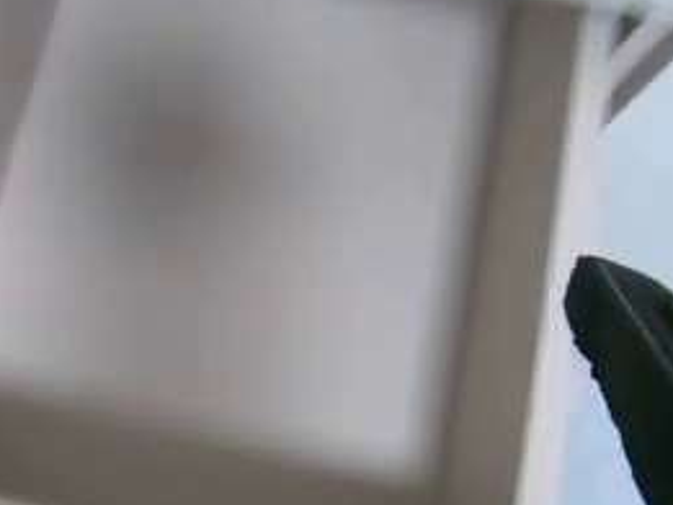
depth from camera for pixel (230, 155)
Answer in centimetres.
Pixel (230, 155) appears at a camera distance of 53.5 cm.
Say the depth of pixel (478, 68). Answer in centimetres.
In camera coordinates, pixel (478, 68) has a depth of 56.9 cm.
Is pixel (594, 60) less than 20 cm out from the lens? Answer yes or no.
No.
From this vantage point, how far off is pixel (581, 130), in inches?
Pixel (581, 130) sits 17.0 in from the camera.
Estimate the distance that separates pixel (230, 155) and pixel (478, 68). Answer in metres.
Going straight from pixel (230, 155) to pixel (478, 68) covers 0.169 m.
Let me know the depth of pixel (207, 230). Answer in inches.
Along the camera's viewing axis, pixel (207, 230) is 20.6 in out.
